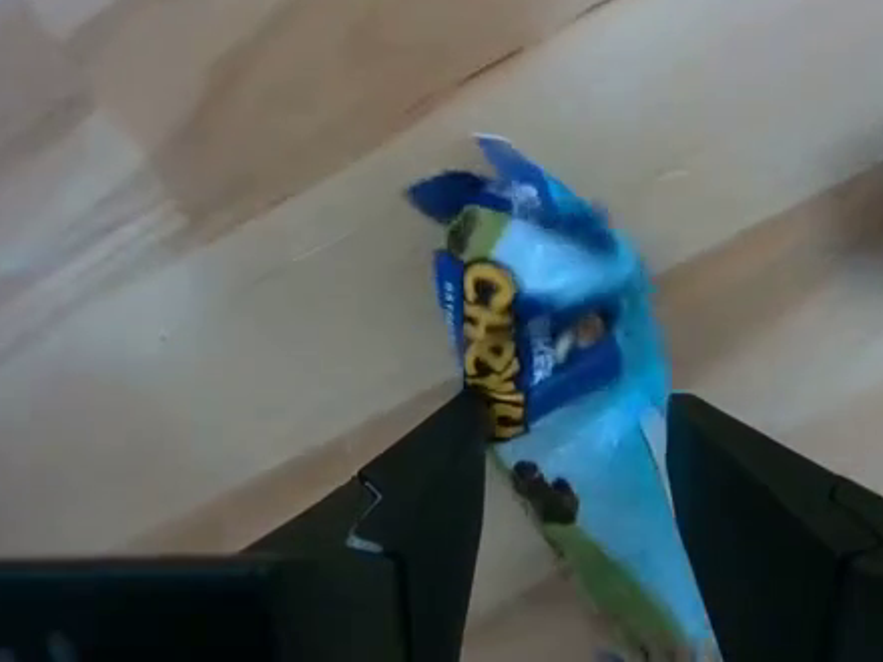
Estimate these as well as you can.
Relative to the camera, the light blue granola bar at (552, 342) sits at a depth of 11 cm.
